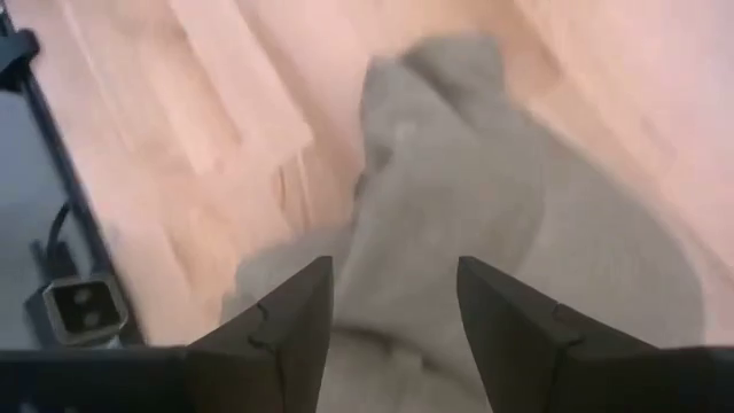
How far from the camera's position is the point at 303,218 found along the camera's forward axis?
246mm

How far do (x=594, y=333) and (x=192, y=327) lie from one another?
272 mm

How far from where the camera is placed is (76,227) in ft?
1.00

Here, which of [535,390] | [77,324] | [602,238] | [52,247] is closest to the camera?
[535,390]

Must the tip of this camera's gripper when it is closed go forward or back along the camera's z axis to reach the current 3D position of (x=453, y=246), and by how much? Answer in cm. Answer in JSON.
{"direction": "forward", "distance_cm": 5.0}

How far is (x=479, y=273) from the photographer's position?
0.09 m

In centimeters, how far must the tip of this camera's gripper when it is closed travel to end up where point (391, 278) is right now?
5.0

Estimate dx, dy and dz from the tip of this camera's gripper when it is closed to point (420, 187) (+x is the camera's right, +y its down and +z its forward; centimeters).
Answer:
(1.2, -2.7, 4.2)

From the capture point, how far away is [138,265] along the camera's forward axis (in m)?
0.29

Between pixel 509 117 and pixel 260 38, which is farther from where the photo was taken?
pixel 260 38

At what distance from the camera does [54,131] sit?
0.33m

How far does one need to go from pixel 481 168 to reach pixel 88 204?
12.53 inches

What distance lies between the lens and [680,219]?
18.3 cm

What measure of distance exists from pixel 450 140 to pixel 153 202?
0.24 m

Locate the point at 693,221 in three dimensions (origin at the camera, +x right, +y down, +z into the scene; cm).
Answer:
(16.2, 0.6, 18.2)

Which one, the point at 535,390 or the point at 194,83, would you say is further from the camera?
the point at 194,83

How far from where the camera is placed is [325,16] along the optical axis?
24.9cm

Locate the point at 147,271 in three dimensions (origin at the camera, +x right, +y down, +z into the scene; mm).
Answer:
(-168, 48, 285)

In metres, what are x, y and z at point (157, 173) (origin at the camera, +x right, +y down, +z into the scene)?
(-0.161, -0.027, 0.286)

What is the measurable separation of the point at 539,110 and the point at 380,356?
15.6 cm

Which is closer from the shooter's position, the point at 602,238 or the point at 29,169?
the point at 602,238

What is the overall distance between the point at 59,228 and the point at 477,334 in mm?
338

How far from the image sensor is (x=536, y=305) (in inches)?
2.92

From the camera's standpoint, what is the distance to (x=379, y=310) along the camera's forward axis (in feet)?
0.53

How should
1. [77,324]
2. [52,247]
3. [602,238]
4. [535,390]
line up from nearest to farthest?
[535,390] < [602,238] < [77,324] < [52,247]

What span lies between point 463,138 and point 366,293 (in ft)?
0.26

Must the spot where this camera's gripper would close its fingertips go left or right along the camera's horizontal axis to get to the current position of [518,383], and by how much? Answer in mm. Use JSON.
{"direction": "right", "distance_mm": 20}
